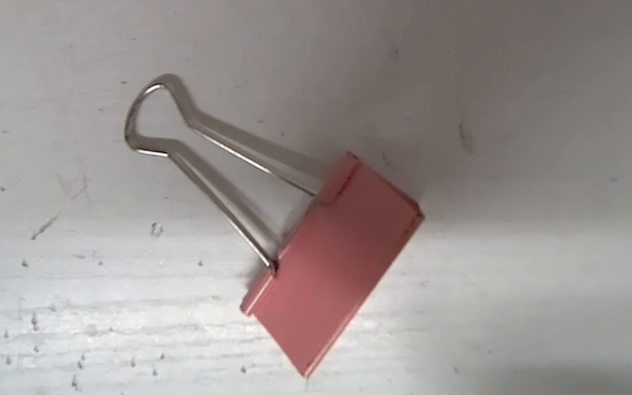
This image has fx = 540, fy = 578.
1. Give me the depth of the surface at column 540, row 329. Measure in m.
about 0.168m
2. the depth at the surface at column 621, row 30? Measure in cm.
about 14.7cm
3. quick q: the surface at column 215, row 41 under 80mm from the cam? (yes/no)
no
